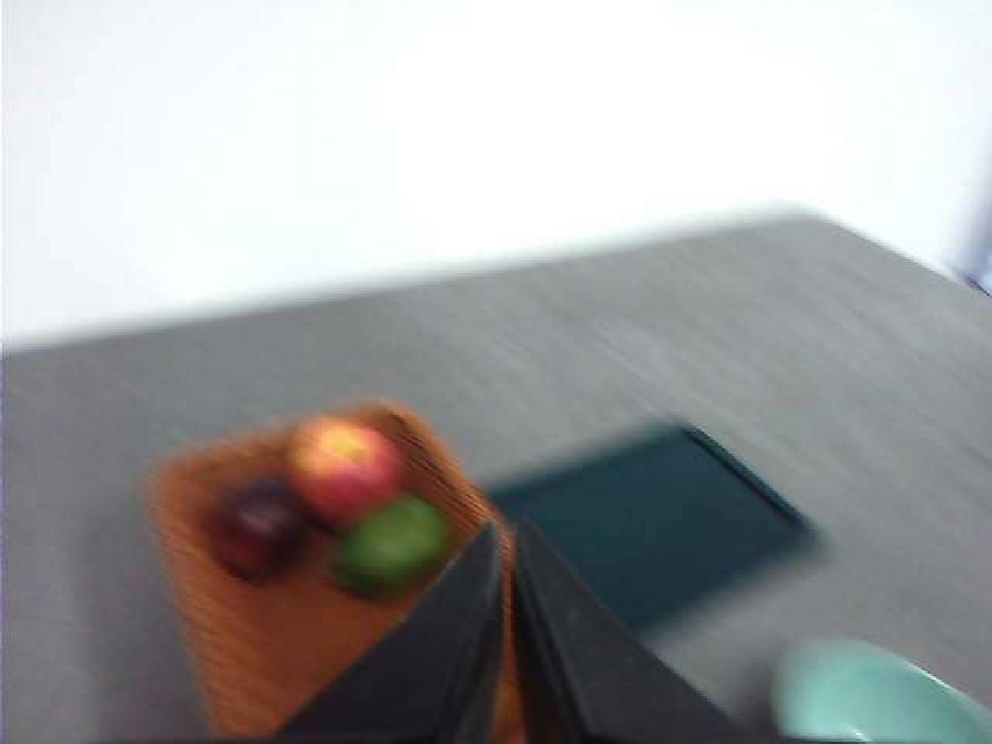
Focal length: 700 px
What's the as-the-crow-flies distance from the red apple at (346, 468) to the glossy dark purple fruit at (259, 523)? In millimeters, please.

64

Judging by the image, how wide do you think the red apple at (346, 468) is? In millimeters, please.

69

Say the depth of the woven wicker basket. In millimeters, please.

441

